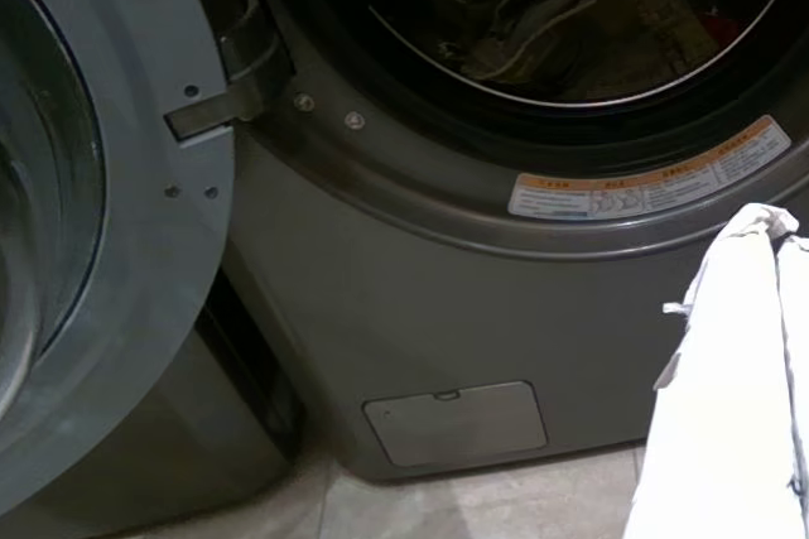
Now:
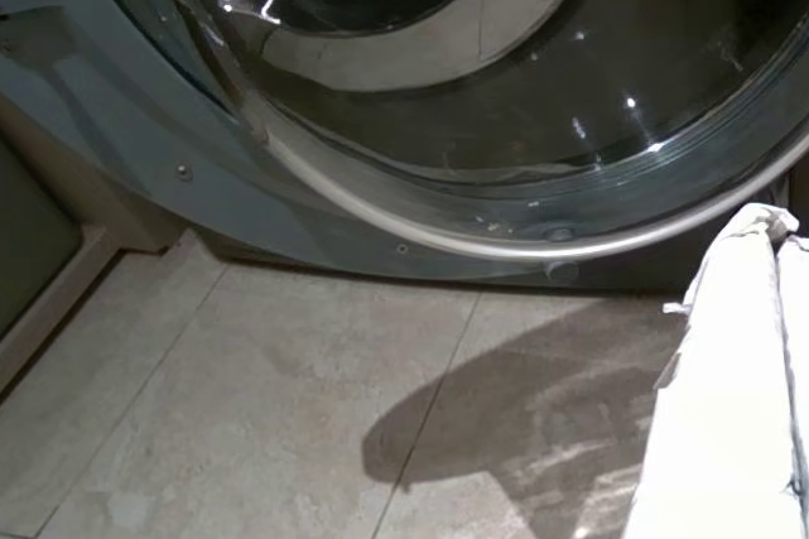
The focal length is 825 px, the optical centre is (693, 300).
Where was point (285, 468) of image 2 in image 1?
out of view
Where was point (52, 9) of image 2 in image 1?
out of view
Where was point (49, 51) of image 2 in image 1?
out of view
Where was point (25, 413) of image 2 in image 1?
out of view
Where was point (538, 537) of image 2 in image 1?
out of view
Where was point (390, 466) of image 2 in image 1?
out of view
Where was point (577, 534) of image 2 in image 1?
out of view
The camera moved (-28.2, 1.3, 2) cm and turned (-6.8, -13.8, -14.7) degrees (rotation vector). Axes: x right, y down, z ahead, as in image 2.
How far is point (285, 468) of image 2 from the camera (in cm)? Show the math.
Same point in image 1: out of view, so can't triangulate
Estimated depth ≈ 83.5 cm
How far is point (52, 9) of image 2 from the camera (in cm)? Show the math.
Same point in image 1: out of view, so can't triangulate
Estimated depth ≈ 36.0 cm
